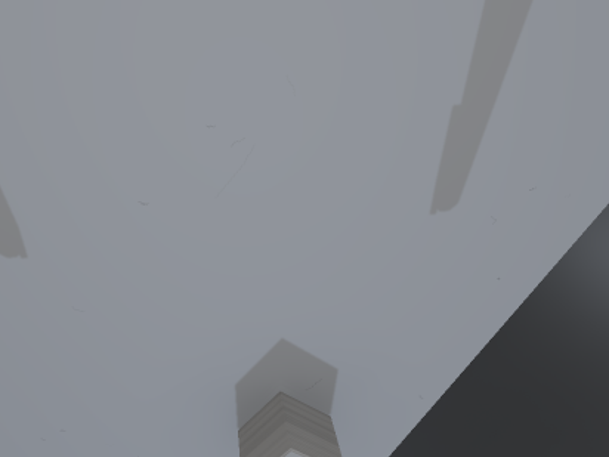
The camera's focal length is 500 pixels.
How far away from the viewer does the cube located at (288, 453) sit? approximately 15.4 centimeters
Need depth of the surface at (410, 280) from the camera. approximately 16.1 centimeters
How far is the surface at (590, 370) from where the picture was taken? approximately 19.9 centimeters
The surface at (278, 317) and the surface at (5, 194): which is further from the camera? the surface at (278, 317)
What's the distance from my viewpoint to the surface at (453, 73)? approximately 13.1 centimeters
